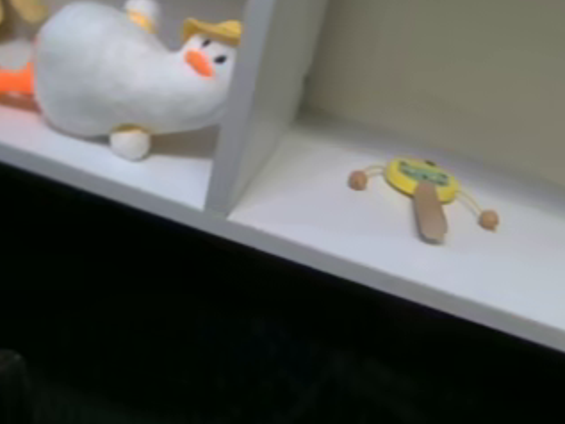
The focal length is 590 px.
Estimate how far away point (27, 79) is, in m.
0.349
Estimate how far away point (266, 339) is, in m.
0.364
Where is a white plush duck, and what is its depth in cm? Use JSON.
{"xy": [120, 88], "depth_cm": 31.5}
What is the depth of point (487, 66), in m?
0.449
